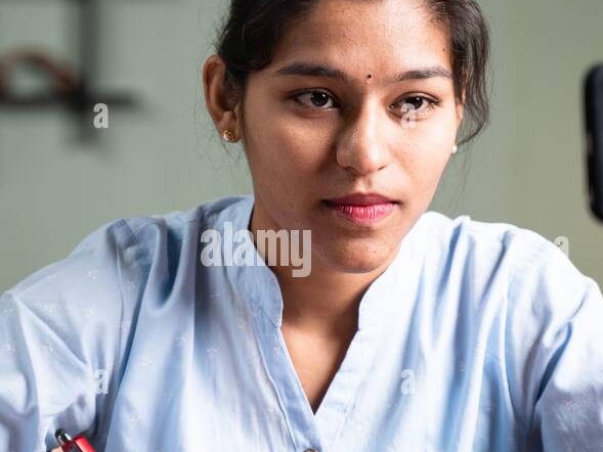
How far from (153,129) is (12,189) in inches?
14.0

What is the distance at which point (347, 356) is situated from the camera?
1.29m

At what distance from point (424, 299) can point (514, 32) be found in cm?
182

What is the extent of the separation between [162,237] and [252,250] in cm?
10

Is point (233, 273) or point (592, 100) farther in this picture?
point (233, 273)

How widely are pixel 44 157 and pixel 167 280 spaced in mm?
1750

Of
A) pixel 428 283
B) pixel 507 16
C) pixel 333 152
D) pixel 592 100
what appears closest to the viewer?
pixel 592 100

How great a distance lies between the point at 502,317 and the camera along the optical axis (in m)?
1.34

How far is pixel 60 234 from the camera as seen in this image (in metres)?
3.02

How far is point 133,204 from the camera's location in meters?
3.03

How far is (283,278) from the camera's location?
52.4 inches

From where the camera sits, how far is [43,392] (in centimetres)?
122

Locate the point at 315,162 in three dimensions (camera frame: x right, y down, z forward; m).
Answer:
(0.01, -0.06, 1.17)

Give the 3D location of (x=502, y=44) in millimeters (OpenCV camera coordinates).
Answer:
(469, -424, 3076)

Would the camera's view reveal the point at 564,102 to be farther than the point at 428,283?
Yes

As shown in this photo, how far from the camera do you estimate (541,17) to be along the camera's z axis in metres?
3.07

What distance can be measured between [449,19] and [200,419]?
0.46m

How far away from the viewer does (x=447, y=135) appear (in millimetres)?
1225

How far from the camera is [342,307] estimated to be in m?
1.34

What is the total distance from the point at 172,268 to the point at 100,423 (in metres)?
0.18

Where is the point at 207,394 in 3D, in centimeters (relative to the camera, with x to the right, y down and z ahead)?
(-9, 17, 128)

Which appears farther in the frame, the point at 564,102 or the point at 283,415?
the point at 564,102

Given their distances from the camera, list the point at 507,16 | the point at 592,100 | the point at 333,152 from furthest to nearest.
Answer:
the point at 507,16 → the point at 333,152 → the point at 592,100
